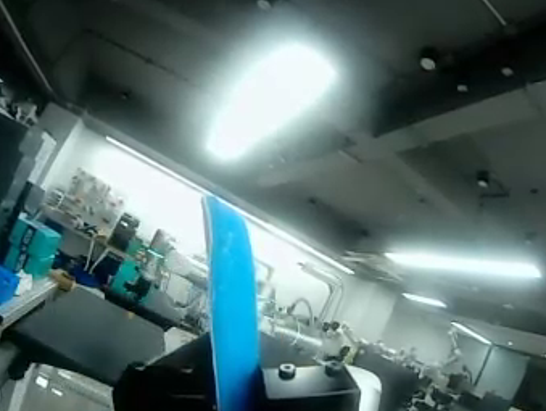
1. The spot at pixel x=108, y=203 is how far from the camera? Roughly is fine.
From where the picture was taken, the spot at pixel x=108, y=203 is about 440 centimeters away.
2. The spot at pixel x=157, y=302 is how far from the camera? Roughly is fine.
From where the picture was taken, the spot at pixel x=157, y=302 is about 256 centimeters away.
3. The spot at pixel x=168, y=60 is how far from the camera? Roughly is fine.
From where the picture was taken, the spot at pixel x=168, y=60 is about 280 centimeters away.
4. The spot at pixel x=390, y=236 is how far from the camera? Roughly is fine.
From where the picture was taken, the spot at pixel x=390, y=236 is about 433 centimeters away.
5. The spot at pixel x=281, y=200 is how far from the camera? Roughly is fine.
From where the picture was taken, the spot at pixel x=281, y=200 is about 484 centimeters away.
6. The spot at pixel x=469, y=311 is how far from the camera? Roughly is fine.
From where the picture was taken, the spot at pixel x=469, y=311 is about 492 centimeters away.
